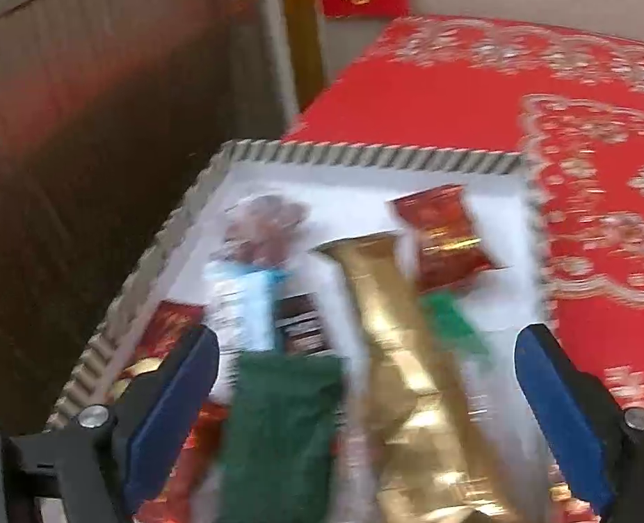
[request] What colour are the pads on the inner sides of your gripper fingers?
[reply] Dark blue
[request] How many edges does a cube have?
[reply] Twelve
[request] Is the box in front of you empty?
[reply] No
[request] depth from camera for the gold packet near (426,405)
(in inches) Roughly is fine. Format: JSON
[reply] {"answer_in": 5}
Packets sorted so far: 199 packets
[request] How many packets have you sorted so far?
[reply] I have sorted 199 packets so far.
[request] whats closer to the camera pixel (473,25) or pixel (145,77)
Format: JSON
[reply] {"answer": "pixel (145,77)"}
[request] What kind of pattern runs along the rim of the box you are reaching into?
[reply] Diagonal stripes
